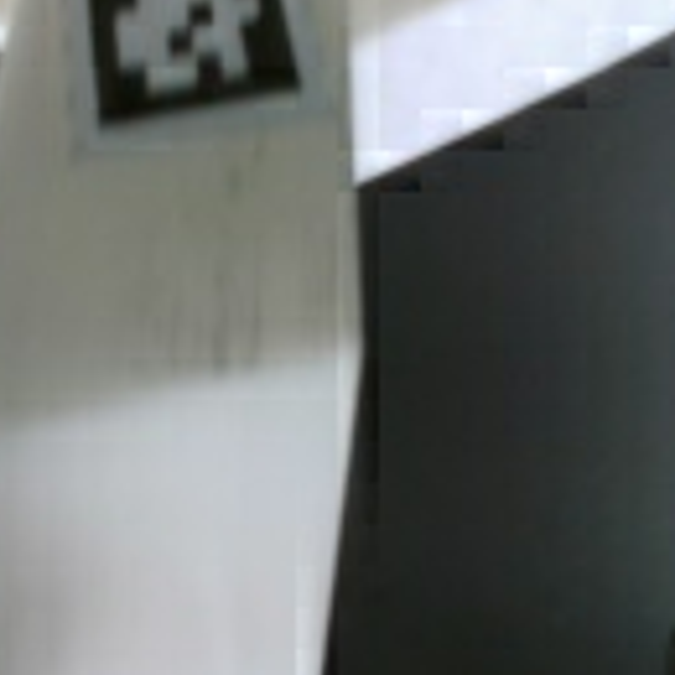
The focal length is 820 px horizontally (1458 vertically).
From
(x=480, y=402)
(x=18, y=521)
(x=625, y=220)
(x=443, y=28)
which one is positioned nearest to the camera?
(x=18, y=521)

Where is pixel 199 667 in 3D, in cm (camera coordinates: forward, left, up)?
(8.2, 1.4, -1.8)

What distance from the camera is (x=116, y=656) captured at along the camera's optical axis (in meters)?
0.078

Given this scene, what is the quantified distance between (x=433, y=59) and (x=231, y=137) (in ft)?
0.269

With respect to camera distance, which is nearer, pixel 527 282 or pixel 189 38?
pixel 189 38

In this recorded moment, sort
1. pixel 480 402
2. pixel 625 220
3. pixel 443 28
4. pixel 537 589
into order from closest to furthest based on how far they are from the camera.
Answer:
pixel 443 28 → pixel 625 220 → pixel 480 402 → pixel 537 589

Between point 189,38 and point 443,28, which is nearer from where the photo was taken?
point 189,38

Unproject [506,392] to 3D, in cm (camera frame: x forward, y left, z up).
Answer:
(25.8, -5.1, -0.9)

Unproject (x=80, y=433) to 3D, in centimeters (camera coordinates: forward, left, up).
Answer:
(6.3, 2.0, -0.4)

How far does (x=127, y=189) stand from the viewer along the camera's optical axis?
0.072 m

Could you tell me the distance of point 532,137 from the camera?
211 millimetres

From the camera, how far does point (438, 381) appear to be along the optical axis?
250 mm

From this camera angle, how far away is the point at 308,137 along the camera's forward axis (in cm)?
7.8

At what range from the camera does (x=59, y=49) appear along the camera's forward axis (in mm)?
79

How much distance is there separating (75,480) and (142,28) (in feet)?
0.095

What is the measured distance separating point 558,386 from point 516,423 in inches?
0.56

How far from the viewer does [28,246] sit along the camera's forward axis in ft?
0.224

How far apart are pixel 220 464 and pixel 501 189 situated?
0.160 m

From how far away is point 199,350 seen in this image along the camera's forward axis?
0.066 meters

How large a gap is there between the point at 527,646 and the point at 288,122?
0.282 m

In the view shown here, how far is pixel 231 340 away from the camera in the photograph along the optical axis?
67 millimetres

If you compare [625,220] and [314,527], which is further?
[625,220]
